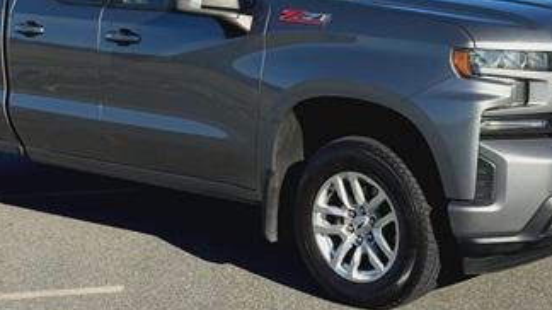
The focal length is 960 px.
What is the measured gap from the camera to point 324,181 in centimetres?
455

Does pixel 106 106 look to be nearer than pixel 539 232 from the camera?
No

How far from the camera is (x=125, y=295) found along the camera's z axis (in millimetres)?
4832

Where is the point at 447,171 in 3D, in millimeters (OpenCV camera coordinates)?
(724, 67, 4098)

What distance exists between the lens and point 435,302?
4659mm

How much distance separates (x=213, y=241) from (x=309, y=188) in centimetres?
137

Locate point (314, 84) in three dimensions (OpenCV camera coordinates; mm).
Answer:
(177, -326, 4433)

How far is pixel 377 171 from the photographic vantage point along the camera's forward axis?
171 inches

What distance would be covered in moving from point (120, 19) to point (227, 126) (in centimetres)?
94

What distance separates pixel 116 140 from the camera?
17.5 feet

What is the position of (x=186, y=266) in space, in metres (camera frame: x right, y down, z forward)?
(-0.49, 0.61, 5.29)

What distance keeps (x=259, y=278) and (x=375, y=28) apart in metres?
1.54

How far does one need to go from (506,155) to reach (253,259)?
1.88m

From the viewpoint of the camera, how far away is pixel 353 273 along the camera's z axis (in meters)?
4.56

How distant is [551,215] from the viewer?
159 inches

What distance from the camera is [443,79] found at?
160 inches

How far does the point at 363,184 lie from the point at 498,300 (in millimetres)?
868

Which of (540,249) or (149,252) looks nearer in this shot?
(540,249)

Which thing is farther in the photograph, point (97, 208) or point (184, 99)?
point (97, 208)

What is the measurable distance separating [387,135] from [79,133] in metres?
1.93

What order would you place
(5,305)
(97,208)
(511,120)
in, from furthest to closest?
(97,208) → (5,305) → (511,120)

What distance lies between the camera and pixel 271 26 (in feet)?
15.1

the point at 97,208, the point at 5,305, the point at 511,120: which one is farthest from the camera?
the point at 97,208
